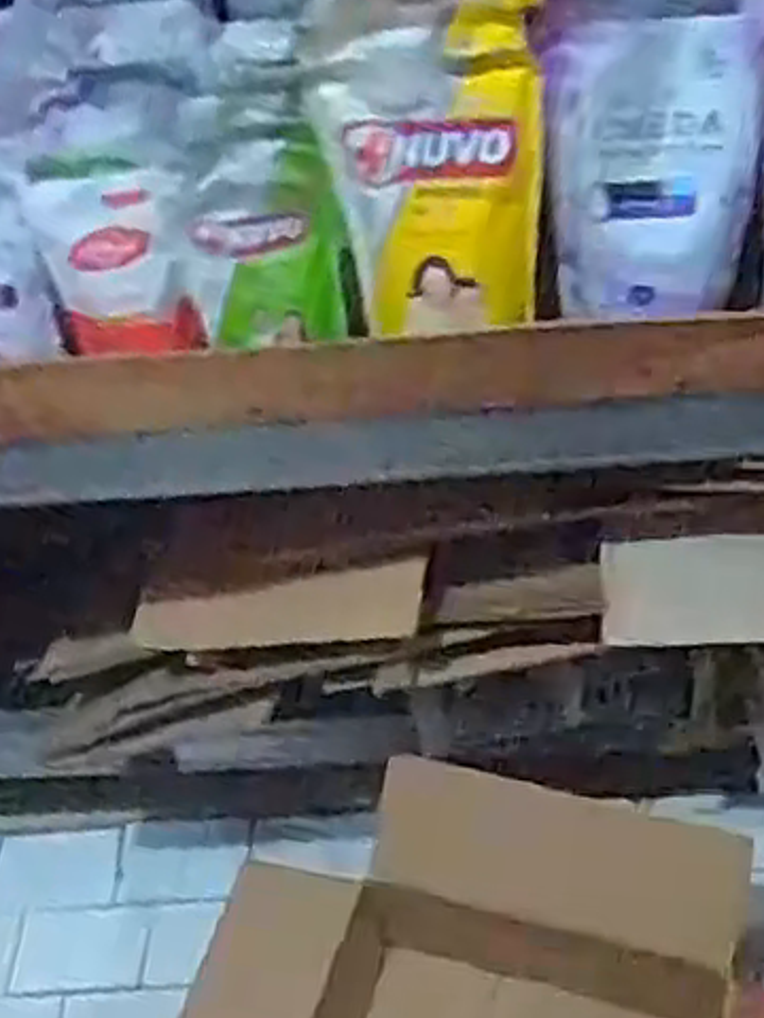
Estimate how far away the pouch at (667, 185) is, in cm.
83.1
